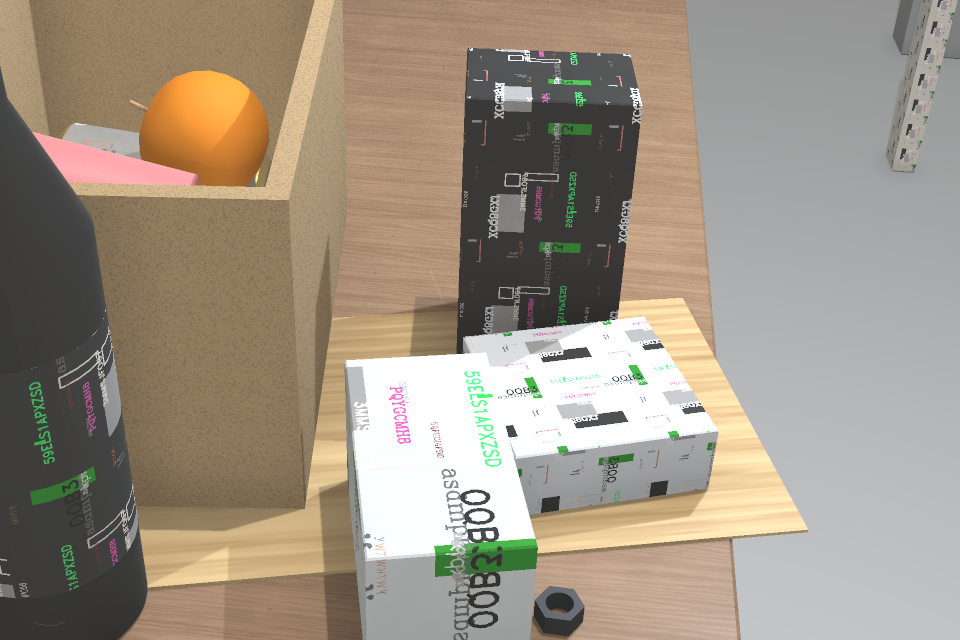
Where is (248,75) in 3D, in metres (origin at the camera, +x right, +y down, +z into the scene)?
(-0.146, -0.154, 0.800)

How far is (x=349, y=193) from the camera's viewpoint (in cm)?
89.4

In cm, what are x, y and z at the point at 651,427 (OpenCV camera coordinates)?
(8.4, 5.3, 61.9)

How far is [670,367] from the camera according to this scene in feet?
2.172

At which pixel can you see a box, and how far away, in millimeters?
(545, 188), 663 millimeters

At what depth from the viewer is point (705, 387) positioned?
28.10 inches

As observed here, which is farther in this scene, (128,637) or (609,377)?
(609,377)

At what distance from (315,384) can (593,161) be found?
0.185 metres

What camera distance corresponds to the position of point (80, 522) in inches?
19.70

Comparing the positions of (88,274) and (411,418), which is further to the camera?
(411,418)

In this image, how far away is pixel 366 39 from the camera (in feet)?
3.739

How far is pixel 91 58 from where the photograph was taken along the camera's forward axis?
79.2cm

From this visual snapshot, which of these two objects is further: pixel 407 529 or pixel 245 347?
pixel 245 347

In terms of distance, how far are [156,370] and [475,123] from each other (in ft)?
0.662

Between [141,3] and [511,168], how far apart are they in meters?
0.276

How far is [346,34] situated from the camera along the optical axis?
3.766ft

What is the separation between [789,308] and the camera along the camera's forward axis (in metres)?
2.241

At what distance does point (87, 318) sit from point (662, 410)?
291 mm
